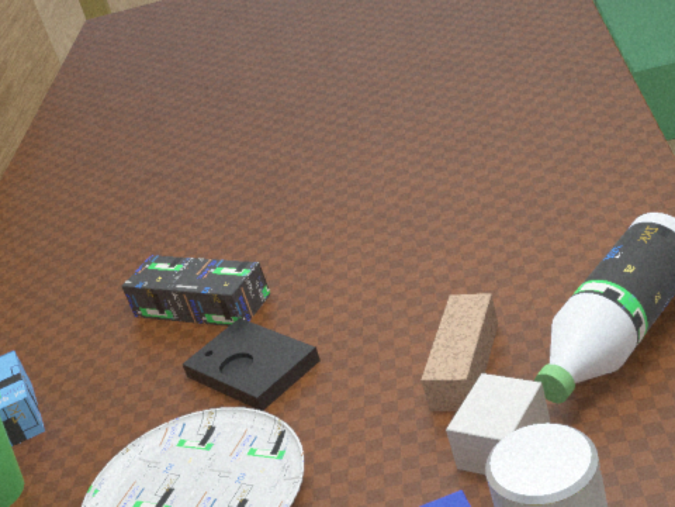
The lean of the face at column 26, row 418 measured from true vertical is 0 degrees.
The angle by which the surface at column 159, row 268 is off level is 0 degrees.
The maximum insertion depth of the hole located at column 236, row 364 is 0.6 centimetres.
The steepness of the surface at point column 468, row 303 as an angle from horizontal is 0 degrees.
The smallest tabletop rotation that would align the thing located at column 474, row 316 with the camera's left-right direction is 73 degrees.
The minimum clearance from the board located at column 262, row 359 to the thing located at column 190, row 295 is 0.4 centimetres.
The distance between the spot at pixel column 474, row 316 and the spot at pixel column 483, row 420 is 14.8 centimetres.
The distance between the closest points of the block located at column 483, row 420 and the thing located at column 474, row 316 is 1.5 centimetres.
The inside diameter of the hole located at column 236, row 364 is 3.4 centimetres.
